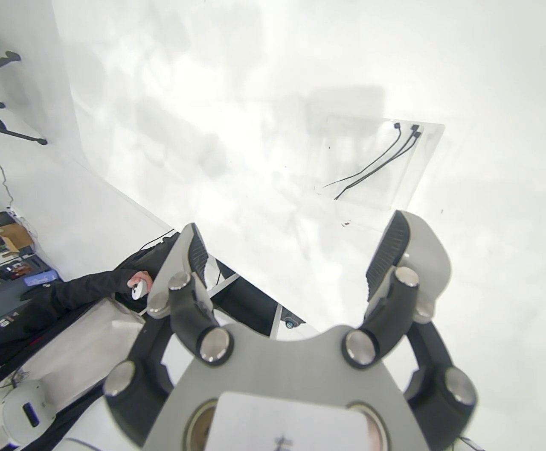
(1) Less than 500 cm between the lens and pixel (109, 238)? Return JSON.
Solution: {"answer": true}
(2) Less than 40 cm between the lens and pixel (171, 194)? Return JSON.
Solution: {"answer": true}
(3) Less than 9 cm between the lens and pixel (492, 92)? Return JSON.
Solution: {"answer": false}
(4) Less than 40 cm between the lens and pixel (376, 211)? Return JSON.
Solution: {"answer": true}
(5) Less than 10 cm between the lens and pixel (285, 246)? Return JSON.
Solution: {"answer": false}
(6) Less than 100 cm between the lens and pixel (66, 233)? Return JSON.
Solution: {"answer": false}
